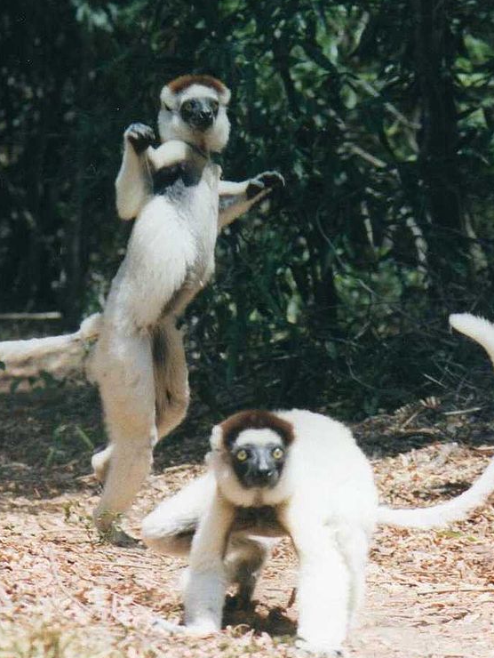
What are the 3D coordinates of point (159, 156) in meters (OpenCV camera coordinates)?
(-0.46, -0.90, 6.60)

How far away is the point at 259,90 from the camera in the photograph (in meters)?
10.1

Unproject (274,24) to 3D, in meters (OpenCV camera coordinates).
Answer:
(0.20, -2.25, 9.39)

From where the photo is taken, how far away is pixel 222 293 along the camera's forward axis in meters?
9.56

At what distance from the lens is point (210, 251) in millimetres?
6765

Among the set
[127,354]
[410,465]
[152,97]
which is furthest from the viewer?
[152,97]

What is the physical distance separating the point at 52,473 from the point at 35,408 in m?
2.29

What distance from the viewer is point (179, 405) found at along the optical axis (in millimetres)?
6976

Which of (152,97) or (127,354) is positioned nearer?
(127,354)

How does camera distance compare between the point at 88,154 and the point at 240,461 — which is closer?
the point at 240,461

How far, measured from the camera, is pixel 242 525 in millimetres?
5332

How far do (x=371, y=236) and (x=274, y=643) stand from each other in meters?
6.19

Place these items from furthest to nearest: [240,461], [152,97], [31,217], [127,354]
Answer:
1. [31,217]
2. [152,97]
3. [127,354]
4. [240,461]

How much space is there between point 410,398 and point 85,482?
2.49 meters

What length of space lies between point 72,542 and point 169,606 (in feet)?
4.23

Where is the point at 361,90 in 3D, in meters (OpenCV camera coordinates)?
(1.07, -2.23, 11.86)

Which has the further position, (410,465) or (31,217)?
(31,217)

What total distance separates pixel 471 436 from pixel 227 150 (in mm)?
2748

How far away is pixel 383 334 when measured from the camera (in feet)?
32.7

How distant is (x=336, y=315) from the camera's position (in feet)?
33.1

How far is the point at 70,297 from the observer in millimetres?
14247

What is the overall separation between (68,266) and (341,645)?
381 inches

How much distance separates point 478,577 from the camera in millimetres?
6470
